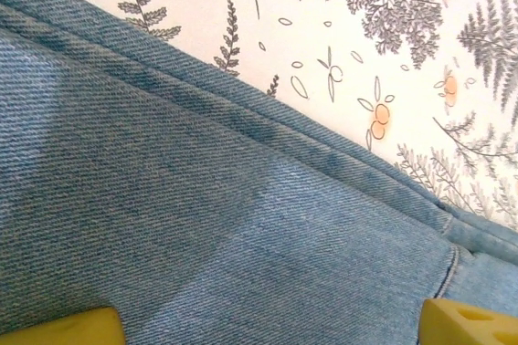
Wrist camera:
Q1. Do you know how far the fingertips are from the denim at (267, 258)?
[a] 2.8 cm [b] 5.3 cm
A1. a

